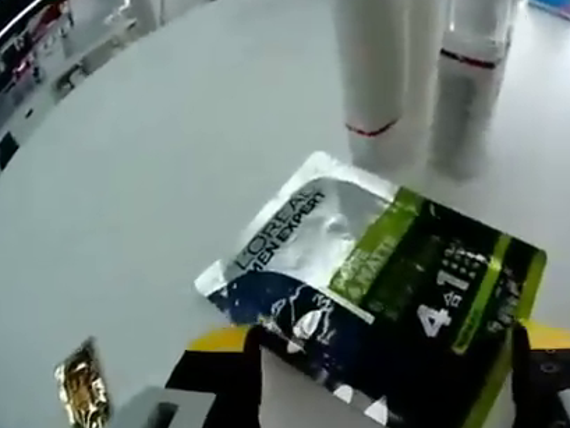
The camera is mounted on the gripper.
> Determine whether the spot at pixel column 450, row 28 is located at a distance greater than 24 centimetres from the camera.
no
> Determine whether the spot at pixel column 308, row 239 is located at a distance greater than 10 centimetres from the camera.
yes
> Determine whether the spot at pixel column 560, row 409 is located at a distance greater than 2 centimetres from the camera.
yes
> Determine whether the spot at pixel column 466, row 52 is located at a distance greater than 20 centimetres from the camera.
no
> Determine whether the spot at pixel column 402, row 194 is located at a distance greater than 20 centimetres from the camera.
no
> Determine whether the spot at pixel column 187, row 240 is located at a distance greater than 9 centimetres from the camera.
yes
